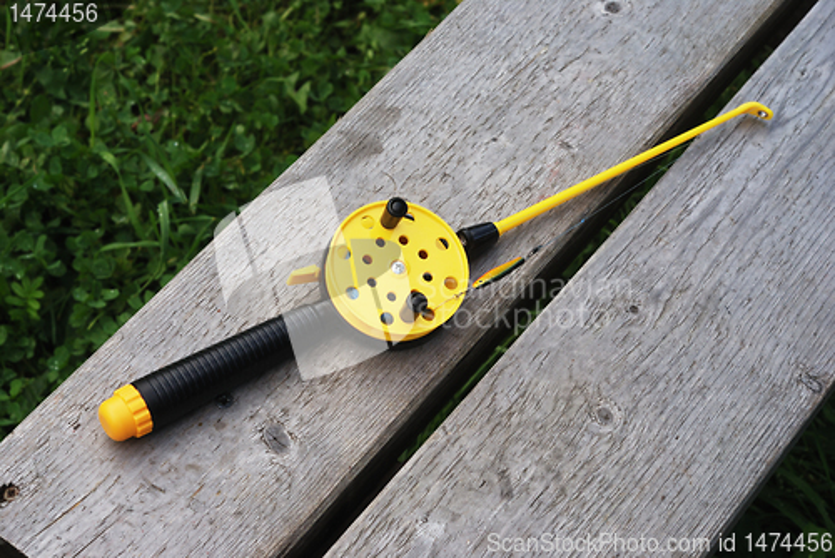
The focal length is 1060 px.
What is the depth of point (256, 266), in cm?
57.7
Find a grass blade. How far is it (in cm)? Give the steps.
Position in the image: (164, 177)
Endpoints: (142, 154), (184, 201)
Apparent span = sqrt((184 - 142)**2 + (201 - 154)**2) = 63 px
Physical span ~ 4.7 cm
Distance from the camera = focal length * physical span / apparent span = 1060 * 4.7 / 63 = 79.1 cm
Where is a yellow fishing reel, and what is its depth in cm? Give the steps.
Position in the image: (394, 271)
Endpoints: (328, 253), (465, 289)
Apparent span = sqrt((465 - 328)**2 + (289 - 253)**2) = 142 px
Physical span ~ 7.5 cm
Distance from the camera = focal length * physical span / apparent span = 1060 * 7.5 / 142 = 56.0 cm
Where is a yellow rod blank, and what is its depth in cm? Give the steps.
Position in the image: (630, 166)
Endpoints: (496, 226), (764, 106)
Apparent span = sqrt((764 - 496)**2 + (226 - 106)**2) = 294 px
Physical span ~ 16.7 cm
Distance from the camera = focal length * physical span / apparent span = 1060 * 16.7 / 294 = 60.2 cm
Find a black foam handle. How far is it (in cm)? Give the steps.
Position in the image: (226, 363)
Endpoints: (147, 406), (333, 308)
Apparent span = sqrt((333 - 147)**2 + (406 - 308)**2) = 210 px
Physical span ~ 10.5 cm
Distance from the camera = focal length * physical span / apparent span = 1060 * 10.5 / 210 = 53.0 cm
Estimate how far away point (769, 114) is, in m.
0.622
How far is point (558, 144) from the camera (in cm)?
61.7
